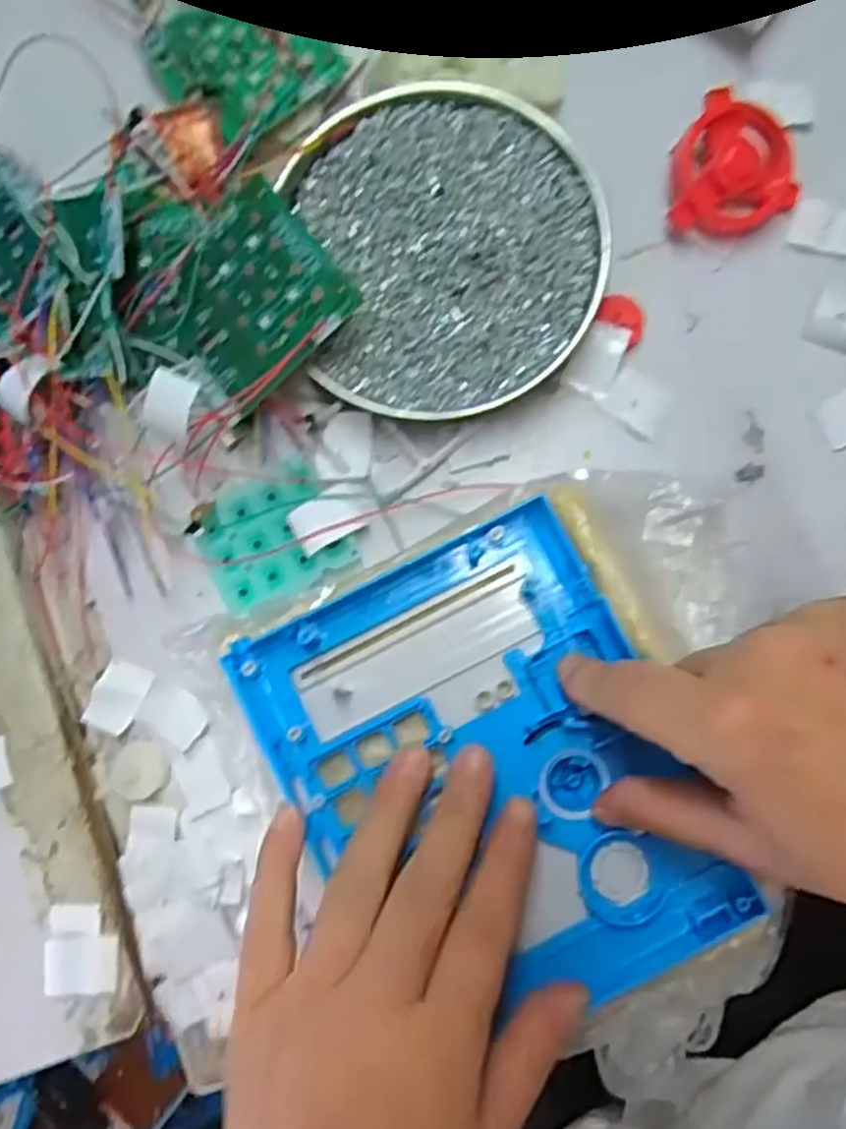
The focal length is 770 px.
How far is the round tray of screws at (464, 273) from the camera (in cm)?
31.8
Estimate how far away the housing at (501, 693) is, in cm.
27.5
